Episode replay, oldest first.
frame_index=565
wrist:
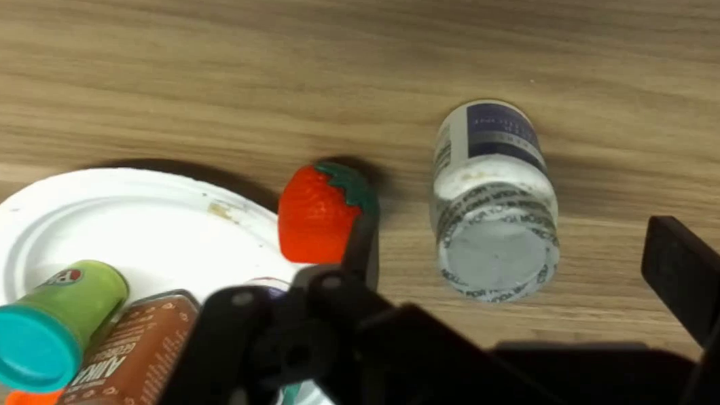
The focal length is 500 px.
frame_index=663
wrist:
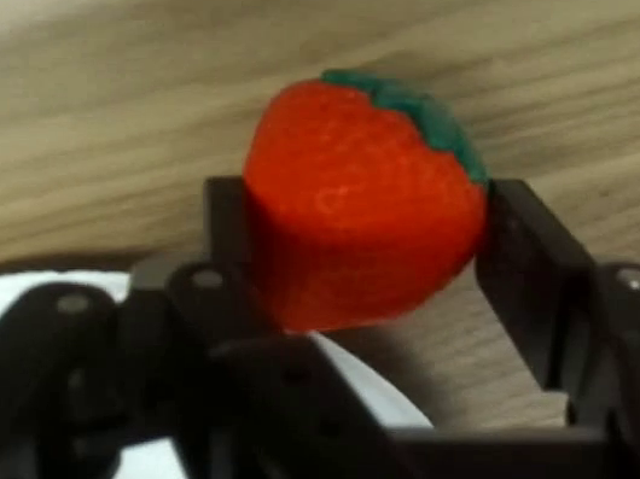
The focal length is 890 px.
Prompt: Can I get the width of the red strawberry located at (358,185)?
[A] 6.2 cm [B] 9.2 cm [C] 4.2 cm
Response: [C] 4.2 cm

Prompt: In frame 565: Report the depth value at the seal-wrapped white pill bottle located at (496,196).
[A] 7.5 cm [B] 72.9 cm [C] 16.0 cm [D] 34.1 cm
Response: [C] 16.0 cm

